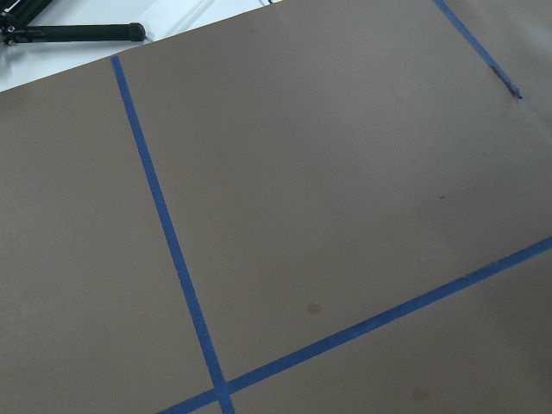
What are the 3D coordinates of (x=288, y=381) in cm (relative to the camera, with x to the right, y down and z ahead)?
(1.0, 14.4, 33.4)

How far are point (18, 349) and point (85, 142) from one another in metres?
0.215

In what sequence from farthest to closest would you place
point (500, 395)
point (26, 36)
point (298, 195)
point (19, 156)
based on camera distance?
1. point (26, 36)
2. point (19, 156)
3. point (298, 195)
4. point (500, 395)

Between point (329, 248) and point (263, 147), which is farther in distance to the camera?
point (263, 147)

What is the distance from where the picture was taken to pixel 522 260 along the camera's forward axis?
0.368m

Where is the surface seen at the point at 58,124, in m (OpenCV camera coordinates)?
(-0.244, -0.095, 0.448)

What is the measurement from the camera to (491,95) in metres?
0.445

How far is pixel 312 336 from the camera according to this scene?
1.140 ft

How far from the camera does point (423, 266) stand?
36.9 centimetres

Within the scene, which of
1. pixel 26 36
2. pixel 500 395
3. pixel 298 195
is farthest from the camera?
pixel 26 36

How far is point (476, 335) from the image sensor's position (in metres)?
0.343

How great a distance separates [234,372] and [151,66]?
0.356 m

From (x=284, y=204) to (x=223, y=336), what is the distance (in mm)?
137

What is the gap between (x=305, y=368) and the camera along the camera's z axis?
33.8 centimetres

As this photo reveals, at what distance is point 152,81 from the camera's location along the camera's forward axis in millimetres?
468

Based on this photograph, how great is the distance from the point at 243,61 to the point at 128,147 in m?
0.168

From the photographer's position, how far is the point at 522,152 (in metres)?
0.414

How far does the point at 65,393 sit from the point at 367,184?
0.332 meters

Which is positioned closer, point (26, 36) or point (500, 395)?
point (500, 395)

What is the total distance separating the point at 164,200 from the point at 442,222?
0.275 metres

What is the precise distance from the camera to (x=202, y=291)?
1.205ft

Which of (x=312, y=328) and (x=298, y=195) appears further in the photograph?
(x=298, y=195)

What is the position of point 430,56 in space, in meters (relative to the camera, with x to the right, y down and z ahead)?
(0.181, -0.179, 0.470)
